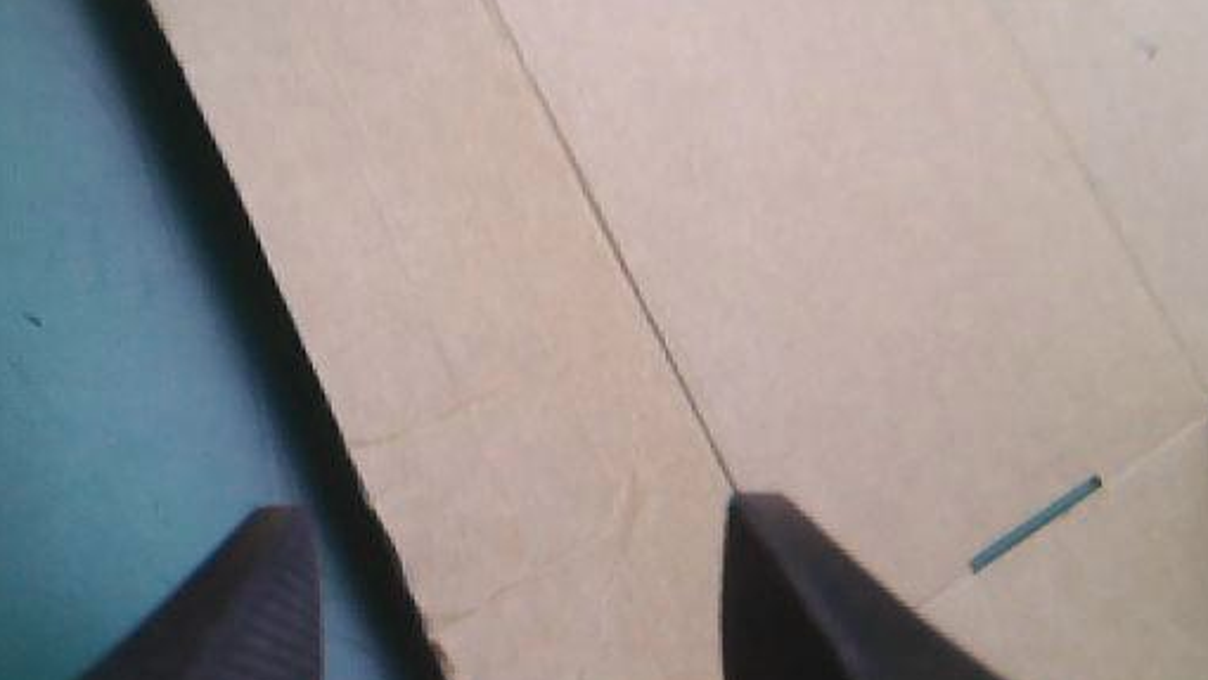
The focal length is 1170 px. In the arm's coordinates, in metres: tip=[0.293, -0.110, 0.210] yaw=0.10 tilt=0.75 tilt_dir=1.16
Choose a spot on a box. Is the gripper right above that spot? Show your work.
Box: at (756, 216)
Where the gripper would land: (239, 604)
Error right in the image ≈ 0.140 m
Error up in the image ≈ 0.101 m
Image right, in the arm's axes = (cos(yaw), sin(yaw)) = (cos(0.10), sin(0.10)) = (0.995, 0.100)
Image up, in the arm's axes = (-sin(yaw), cos(yaw)) = (-0.100, 0.995)
Move = error right * image right + error up * image up = 0.140 * (0.995, 0.100) + 0.101 * (-0.100, 0.995) = (0.129, 0.114) m
New position = tip + move = (0.293, -0.110) + (0.129, 0.114) = (0.422, 0.004) m
Distance to move = sqrt(0.129^2 + 0.114^2) = 0.172 m
Lined up (within 0.02 m)? 0.172 >= 0.02, so no
